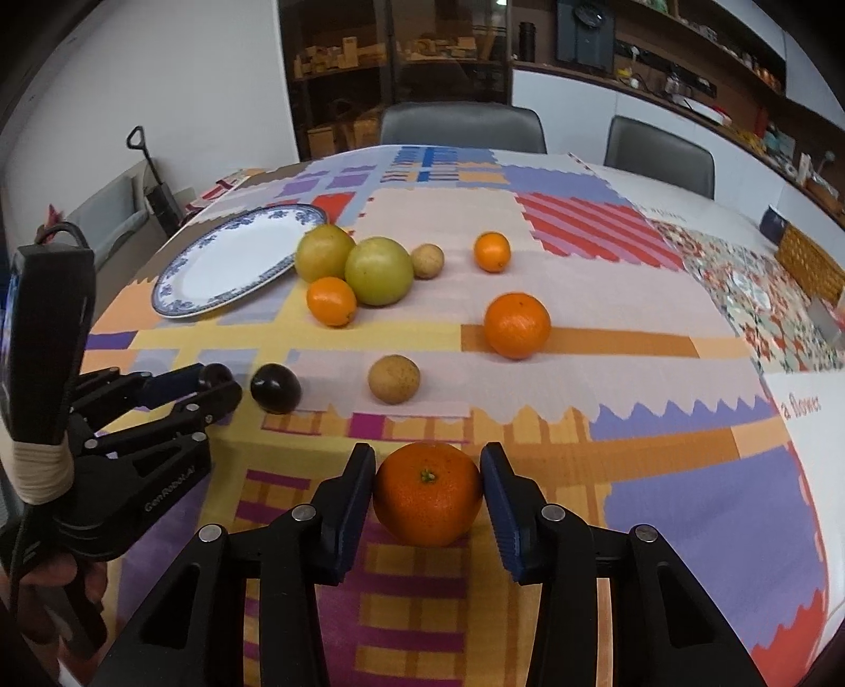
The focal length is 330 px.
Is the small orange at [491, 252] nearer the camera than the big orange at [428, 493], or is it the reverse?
the big orange
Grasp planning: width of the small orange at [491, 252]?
roughly 3.1 cm
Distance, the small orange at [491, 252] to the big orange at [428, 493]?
roughly 19.7 cm
